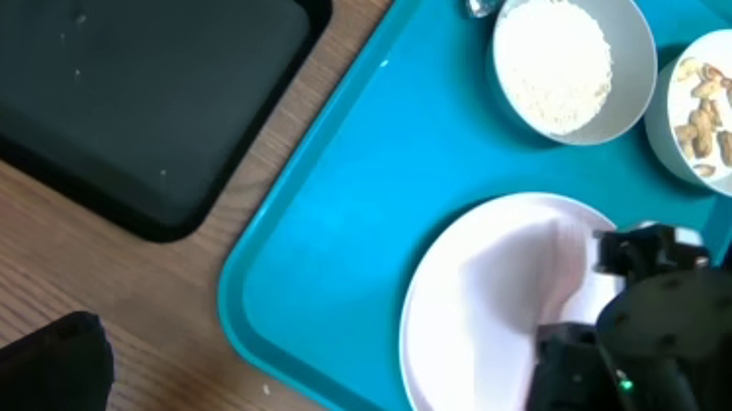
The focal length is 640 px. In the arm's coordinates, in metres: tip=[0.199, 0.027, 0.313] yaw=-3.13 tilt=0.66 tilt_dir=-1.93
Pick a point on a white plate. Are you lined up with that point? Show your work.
White plate: at (500, 265)
Where the gripper would land if lowered vertically: (272, 248)
Offset right in the image ≈ 0.150 m
Offset up in the image ≈ -0.011 m
Image right, in the arm's axes = (cos(yaw), sin(yaw)) = (cos(-3.13), sin(-3.13)) = (-1.000, -0.012)
Image up, in the arm's axes = (-sin(yaw), cos(yaw)) = (0.012, -1.000)
Move = offset right * image right + offset up * image up = 0.150 * (-1.000, -0.012) + (-0.011) * (0.012, -1.000) = (-0.150, 0.009) m
Goal = tip + move = (0.199, 0.027) + (-0.150, 0.009) = (0.049, 0.036) m
Distance to move = sqrt((-0.150)^2 + 0.009^2) = 0.150 m
Lined up (within 0.02 m)? 0.150 >= 0.02, so no
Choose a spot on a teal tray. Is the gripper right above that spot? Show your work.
Teal tray: at (417, 149)
Where the gripper would land if lowered vertically: (272, 248)
Offset right in the image ≈ 0.094 m
Offset up in the image ≈ 0.066 m
Image right, in the arm's axes = (cos(yaw), sin(yaw)) = (cos(-3.13), sin(-3.13)) = (-1.000, -0.012)
Image up, in the arm's axes = (-sin(yaw), cos(yaw)) = (0.012, -1.000)
Move = offset right * image right + offset up * image up = 0.094 * (-1.000, -0.012) + 0.066 * (0.012, -1.000) = (-0.093, -0.067) m
Goal = tip + move = (0.199, 0.027) + (-0.093, -0.067) = (0.106, -0.040) m
Distance to move = sqrt((-0.093)^2 + (-0.067)^2) = 0.115 m
Lined up (within 0.02 m)? 0.115 >= 0.02, so no
